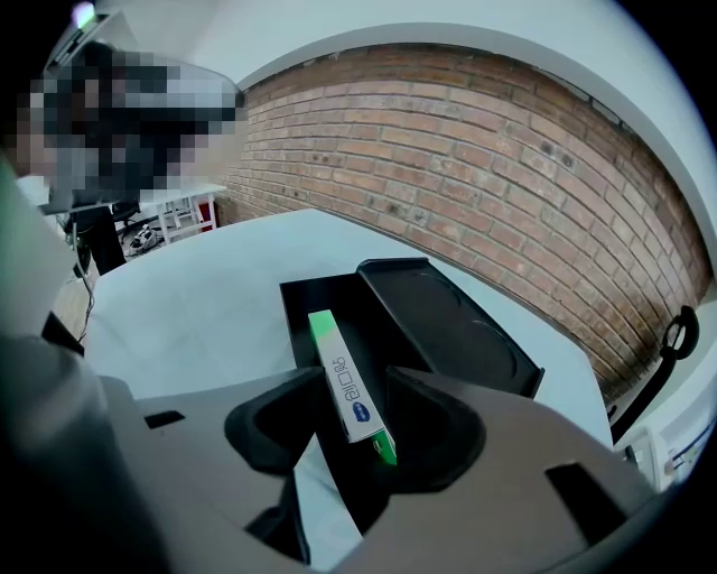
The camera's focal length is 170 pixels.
Q: Pick the nearer of the spot at [492, 283] and the tray at [304, 306].
A: the tray at [304, 306]
Q: Pick the nearer of the spot at [227, 311] and the spot at [472, 258].
A: the spot at [227, 311]
Q: Pick the nearer of the spot at [336, 165] and the spot at [331, 237].
A: the spot at [331, 237]
Q: Pick the nearer of the spot at [475, 202] and the spot at [345, 332].
A: the spot at [345, 332]
Q: How far would I have to move to get from the spot at [472, 258] to the tray at [304, 306] in a straight line?
A: 51.8 centimetres
